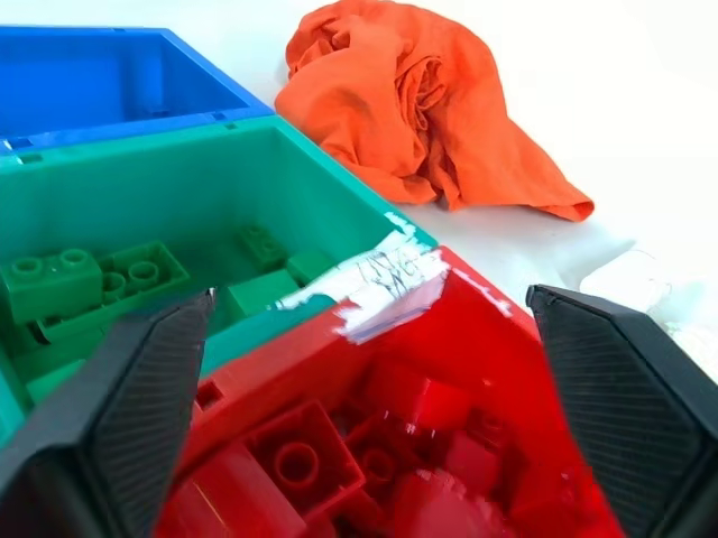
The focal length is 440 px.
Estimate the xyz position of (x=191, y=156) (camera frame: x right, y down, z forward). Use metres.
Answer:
(-0.073, -0.051, 0.201)

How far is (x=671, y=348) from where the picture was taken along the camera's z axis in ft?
0.22

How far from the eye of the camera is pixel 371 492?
0.505 ft

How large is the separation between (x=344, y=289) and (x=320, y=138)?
183 millimetres

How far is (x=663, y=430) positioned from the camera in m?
0.06

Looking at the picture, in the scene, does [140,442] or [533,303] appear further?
[533,303]

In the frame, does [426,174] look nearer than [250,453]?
No

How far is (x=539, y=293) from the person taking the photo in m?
0.10

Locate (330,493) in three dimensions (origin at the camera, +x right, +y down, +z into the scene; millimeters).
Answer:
(-7, 69, 134)

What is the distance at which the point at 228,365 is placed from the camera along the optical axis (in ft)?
0.41

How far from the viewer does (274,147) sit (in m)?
0.23

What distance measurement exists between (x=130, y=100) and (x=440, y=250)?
9.00 inches

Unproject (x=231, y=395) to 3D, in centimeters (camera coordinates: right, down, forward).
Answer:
(-3.2, 3.4, 11.8)

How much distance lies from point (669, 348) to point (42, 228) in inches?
7.98

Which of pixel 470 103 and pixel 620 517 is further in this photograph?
pixel 470 103

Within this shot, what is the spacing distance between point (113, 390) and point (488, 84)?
37.8 centimetres

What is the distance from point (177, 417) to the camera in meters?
0.08

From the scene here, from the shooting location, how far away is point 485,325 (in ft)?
0.58

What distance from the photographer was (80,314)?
181 mm

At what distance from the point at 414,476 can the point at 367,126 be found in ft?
0.78

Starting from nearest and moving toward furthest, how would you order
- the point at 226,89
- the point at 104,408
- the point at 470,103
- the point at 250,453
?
the point at 104,408
the point at 250,453
the point at 226,89
the point at 470,103

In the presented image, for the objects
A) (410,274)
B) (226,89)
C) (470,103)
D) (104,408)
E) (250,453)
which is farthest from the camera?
(470,103)

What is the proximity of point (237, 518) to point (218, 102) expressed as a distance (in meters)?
0.23
